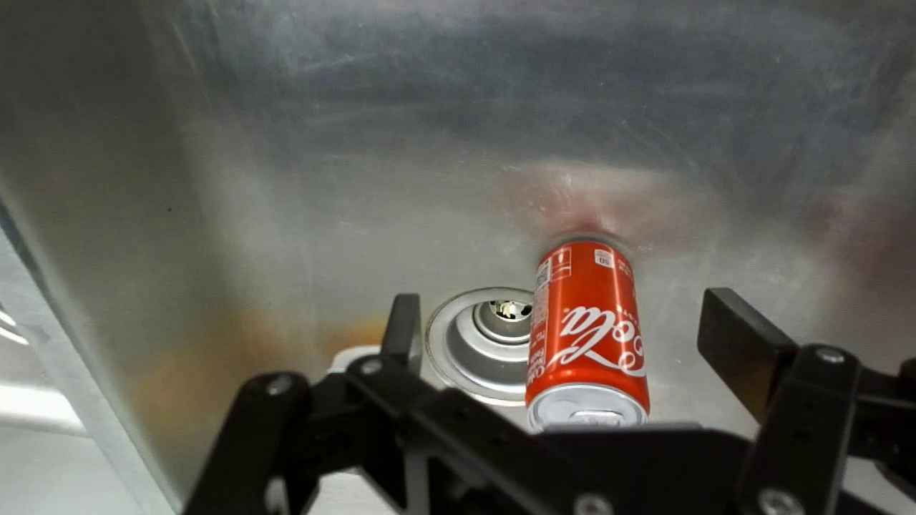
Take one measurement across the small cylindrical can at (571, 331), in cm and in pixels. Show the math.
True size ≈ 5.3 cm
Endpoints: (531, 334), (639, 328)
Apparent size = √((639 - 531)² + (334 - 328)²) = 108 px
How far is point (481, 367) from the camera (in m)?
0.41
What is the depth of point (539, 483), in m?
0.07
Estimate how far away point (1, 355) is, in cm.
44.2
